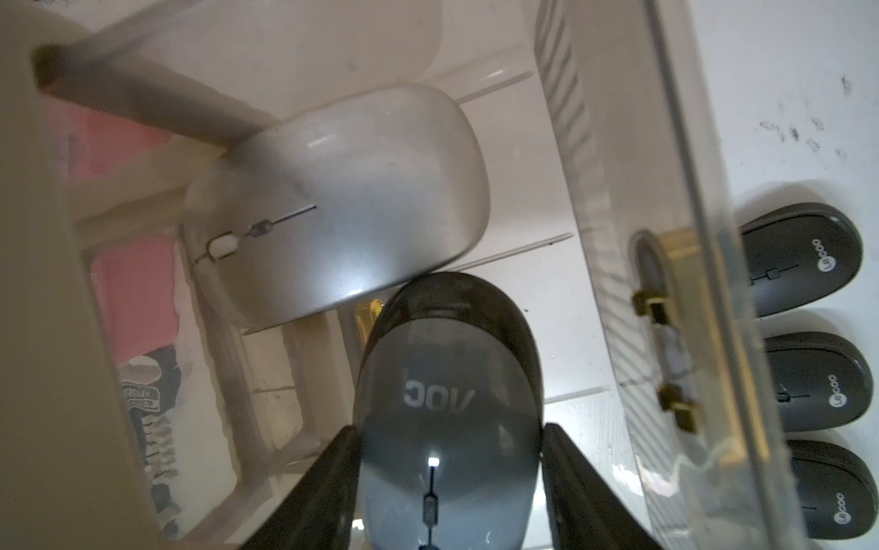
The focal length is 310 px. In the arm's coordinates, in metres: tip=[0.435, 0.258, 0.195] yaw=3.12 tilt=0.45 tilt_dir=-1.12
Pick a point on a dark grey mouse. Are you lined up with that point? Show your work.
Dark grey mouse: at (448, 409)
Going straight down, the gripper lands at: (445, 446)
Gap right in the picture ≈ 0.003 m
Gap up in the picture ≈ 0.015 m
Picture right, in the arm's axes = (cos(yaw), sin(yaw)) = (cos(3.12), sin(3.12)) = (-1.000, 0.022)
Picture up, in the arm's axes = (-sin(yaw), cos(yaw)) = (-0.022, -1.000)
Move = gap right · picture right + gap up · picture up = 0.003 · (-1.000, 0.022) + 0.015 · (-0.022, -1.000) = (-0.003, -0.015) m
Goal = tip + move = (0.435, 0.258) + (-0.003, -0.015) = (0.432, 0.243) m
Distance to move = √((-0.003)² + (-0.015)²) = 0.015 m
Lined up (within 0.02 m)? 0.015 < 0.02, so yes
